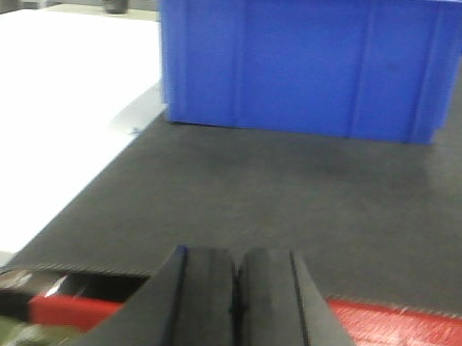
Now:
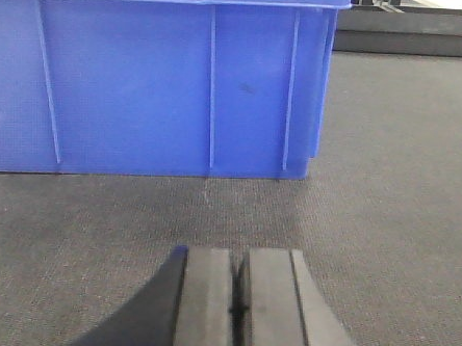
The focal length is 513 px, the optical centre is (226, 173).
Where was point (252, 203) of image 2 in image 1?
[388, 157]
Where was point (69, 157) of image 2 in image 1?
[243, 115]
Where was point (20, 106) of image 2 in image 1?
[215, 73]
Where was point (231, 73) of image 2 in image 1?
[380, 53]
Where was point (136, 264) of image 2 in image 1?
[306, 185]
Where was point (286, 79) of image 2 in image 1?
[424, 60]
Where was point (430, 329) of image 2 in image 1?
out of view
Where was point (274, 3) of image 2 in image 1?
out of view
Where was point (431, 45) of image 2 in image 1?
out of view
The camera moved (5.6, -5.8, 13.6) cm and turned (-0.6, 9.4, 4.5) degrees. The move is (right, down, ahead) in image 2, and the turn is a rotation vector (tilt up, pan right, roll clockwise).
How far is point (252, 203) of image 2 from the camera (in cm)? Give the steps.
Same point in image 1: (388, 157)
Lens distortion: small
Without the rotation = (388, 157) rotated by (0.6, -9.4, -4.5) degrees = (298, 143)
Parallax in y = 143 - 203 = -60 px
Pixels from centre = 143 - 173 = -30 px
Depth = (focal length * move down - pixels from centre * move ahead) / parallax = (513 * (-5.8) - (-30) * 13.6) / (-60) = (-2975.4 - (-408)) / (-60) = -2567.4 / (-60) = 42.8 cm
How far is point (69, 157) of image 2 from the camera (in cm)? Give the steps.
Same point in image 1: (243, 115)
Lens distortion: small
Without the rotation = (243, 115) rotated by (0.6, -9.4, -4.5) degrees = (154, 111)
Parallax in x = 154 - 69 = 85 px
Pixels from centre = 154 - 226 = -72 px
Depth = (focal length * move right - pixels from centre * move ahead) / parallax = (513 * 5.6 - (-72) * 13.6) / 85 = (2872.8 - (-979.2)) / 85 = 3852 / 85 = 45.3 cm
